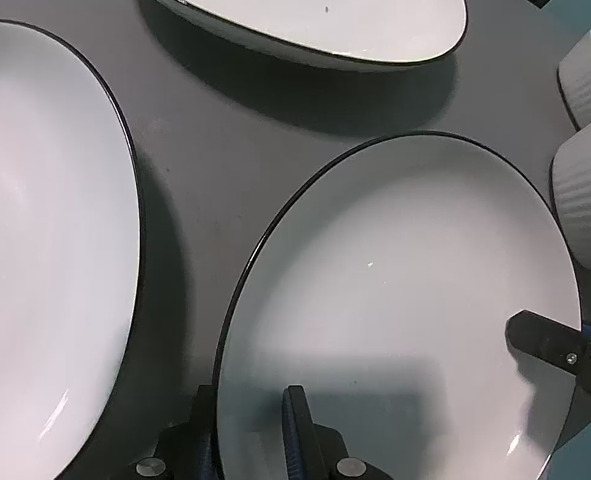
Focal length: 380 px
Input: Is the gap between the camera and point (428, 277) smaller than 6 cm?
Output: No
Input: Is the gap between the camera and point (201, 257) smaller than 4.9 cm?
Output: No
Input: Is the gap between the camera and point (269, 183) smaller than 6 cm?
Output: No
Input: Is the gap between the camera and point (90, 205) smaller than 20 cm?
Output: Yes
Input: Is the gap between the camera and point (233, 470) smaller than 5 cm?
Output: No
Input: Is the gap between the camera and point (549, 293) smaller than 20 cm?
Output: Yes
